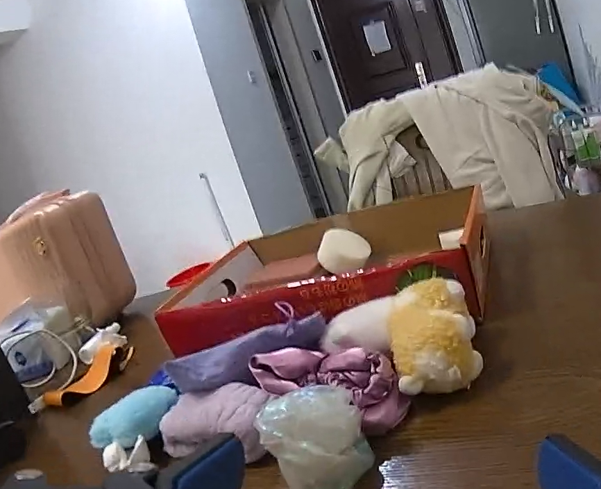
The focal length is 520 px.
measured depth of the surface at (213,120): 2.97 metres.
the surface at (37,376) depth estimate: 0.73 metres.
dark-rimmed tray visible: Nope.
